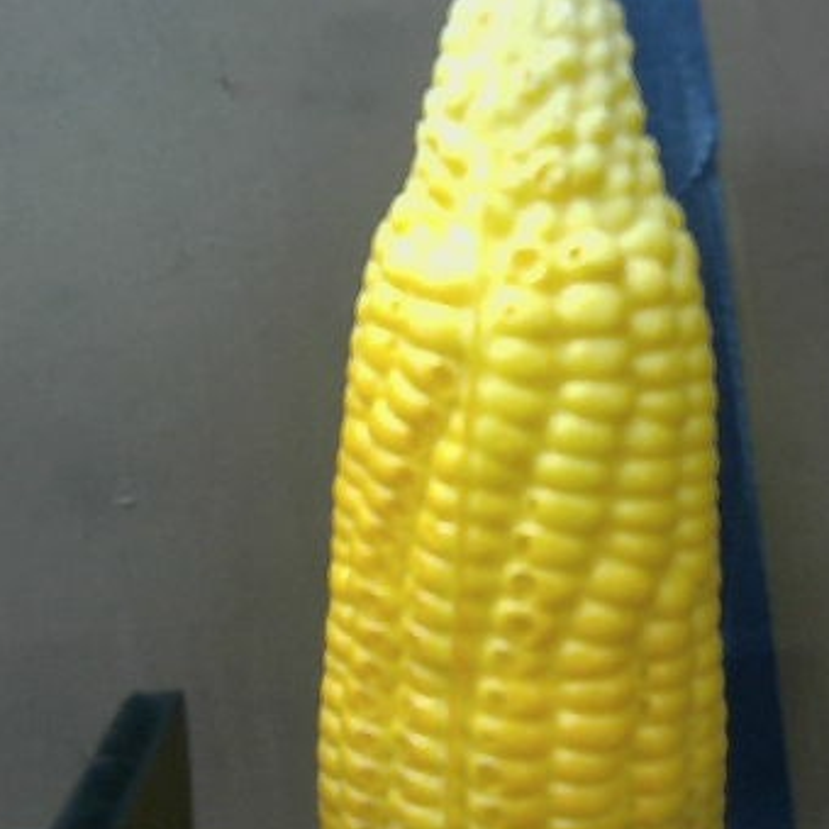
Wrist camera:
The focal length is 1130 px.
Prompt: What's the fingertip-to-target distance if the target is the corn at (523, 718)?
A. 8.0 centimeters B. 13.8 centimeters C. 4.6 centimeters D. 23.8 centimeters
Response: C.

